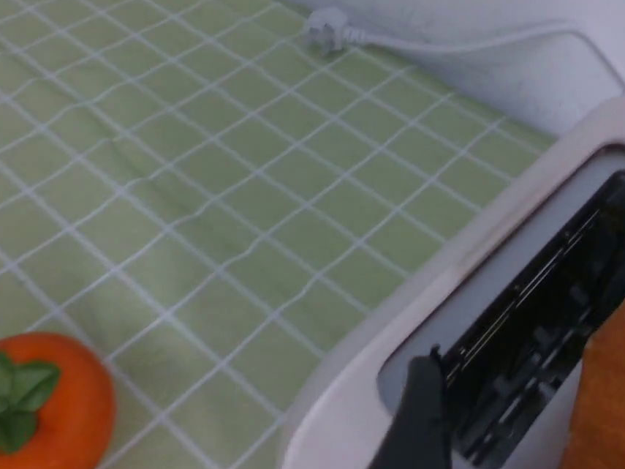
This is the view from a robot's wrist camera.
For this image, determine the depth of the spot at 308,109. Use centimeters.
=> 54.3 centimeters from the camera.
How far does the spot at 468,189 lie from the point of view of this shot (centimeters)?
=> 47.4 centimeters from the camera.
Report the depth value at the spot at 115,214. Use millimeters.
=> 468 millimeters.
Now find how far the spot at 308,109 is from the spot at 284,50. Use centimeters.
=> Best guess: 8.7 centimeters.
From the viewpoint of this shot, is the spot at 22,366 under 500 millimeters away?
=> Yes.
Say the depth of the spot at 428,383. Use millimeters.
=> The camera is 98 millimeters from the spot at 428,383.
